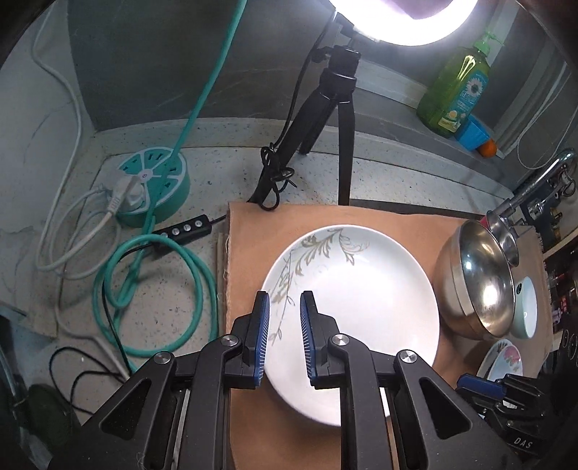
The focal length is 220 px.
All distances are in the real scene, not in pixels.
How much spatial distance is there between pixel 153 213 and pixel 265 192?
0.13 metres

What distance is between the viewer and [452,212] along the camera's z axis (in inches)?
14.18

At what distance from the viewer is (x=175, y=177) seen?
0.777 feet

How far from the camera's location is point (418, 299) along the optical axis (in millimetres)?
191

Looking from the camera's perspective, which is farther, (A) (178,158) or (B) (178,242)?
(A) (178,158)

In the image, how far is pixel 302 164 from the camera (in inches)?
12.70

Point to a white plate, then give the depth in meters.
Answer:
(356, 318), 0.191 meters

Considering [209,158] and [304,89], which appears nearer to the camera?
[304,89]

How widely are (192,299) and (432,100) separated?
0.52 metres

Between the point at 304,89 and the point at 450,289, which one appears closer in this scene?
the point at 450,289

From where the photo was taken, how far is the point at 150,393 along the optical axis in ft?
0.15

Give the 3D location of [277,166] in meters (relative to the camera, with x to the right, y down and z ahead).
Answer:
(-0.007, -0.070, 0.203)

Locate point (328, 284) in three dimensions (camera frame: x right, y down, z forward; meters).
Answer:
(0.040, 0.042, 0.201)

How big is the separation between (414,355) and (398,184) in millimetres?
357

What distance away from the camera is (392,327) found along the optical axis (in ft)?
0.62

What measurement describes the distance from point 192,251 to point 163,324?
86 millimetres

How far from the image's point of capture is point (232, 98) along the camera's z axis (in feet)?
0.84

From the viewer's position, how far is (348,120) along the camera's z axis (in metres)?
0.18
